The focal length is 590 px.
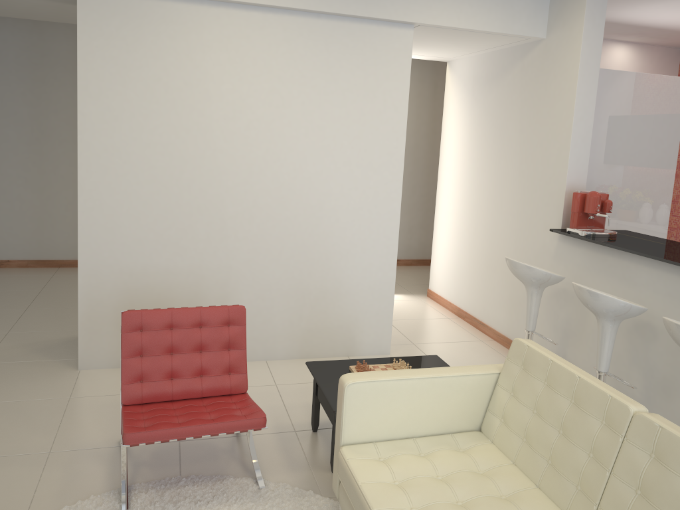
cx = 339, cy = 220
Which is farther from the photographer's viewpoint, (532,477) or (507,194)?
(507,194)

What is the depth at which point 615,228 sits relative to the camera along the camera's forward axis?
5.08 meters

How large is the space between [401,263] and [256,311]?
436 cm

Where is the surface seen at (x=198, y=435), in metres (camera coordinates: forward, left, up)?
(2.88, 0.69, -1.06)

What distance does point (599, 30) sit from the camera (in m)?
4.55

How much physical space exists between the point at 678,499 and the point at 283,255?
10.7 ft

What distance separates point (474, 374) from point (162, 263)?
259cm

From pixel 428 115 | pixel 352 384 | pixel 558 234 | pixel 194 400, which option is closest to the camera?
pixel 352 384

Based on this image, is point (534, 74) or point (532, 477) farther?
point (534, 74)

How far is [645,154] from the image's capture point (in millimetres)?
5051

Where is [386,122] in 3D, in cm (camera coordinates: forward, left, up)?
(477, -37, 79)

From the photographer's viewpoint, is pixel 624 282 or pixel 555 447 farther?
pixel 624 282

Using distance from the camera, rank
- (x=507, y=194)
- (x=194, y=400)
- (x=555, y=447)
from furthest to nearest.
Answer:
1. (x=507, y=194)
2. (x=194, y=400)
3. (x=555, y=447)

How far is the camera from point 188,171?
4400 mm

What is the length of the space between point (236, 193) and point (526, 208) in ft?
8.30

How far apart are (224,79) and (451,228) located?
324cm

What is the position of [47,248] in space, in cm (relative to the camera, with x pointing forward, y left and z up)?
(740, 368, -35)

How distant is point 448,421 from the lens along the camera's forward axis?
2.84 m

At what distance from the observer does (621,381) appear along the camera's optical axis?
3666 mm

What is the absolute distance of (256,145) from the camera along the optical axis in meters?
4.51

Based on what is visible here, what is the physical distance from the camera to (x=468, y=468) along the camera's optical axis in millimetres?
2558

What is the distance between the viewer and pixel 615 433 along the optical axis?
2.16 metres

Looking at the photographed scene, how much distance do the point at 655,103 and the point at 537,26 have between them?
121 centimetres
